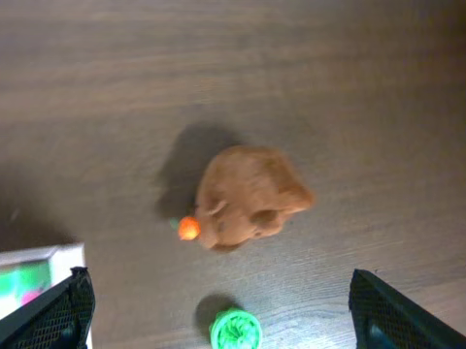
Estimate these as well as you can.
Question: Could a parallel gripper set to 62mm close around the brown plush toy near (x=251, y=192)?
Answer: No.

